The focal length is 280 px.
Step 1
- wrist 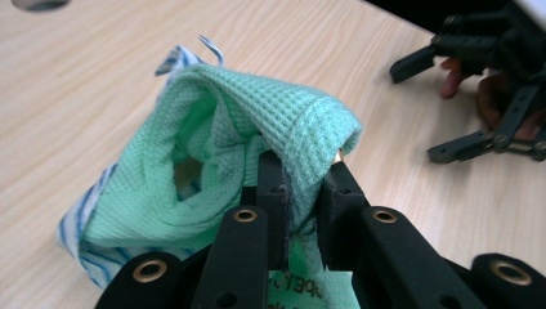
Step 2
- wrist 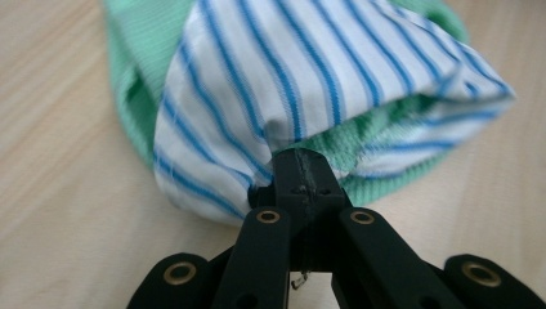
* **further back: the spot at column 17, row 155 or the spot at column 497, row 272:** The spot at column 17, row 155.
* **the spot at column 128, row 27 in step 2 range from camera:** 106 mm.
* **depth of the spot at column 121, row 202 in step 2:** 115 mm.
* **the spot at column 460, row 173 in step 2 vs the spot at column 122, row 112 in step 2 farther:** The spot at column 460, row 173 in step 2.
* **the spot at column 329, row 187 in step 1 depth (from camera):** 81 mm.
